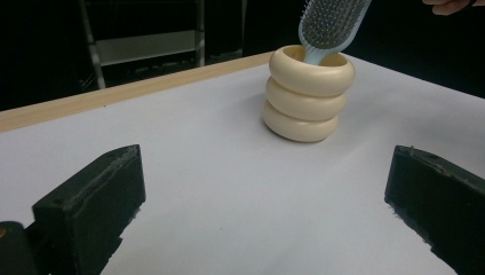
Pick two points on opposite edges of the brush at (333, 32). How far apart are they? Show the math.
Real span ≈ 6.6 cm
Endpoints: (299, 32), (356, 32)
Span in pixels = 356 − 299 = 57 px
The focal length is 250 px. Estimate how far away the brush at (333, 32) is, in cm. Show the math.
Depth = focal length × real span / span in pixels = 250 × 6.6 / 57 = 28.9 cm
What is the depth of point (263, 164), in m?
0.284
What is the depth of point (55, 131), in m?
0.292
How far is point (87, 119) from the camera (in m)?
0.316
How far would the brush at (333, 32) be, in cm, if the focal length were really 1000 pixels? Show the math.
Depth = focal length × real span / span in pixels = 1000 × 6.6 / 57 = 115.8 cm
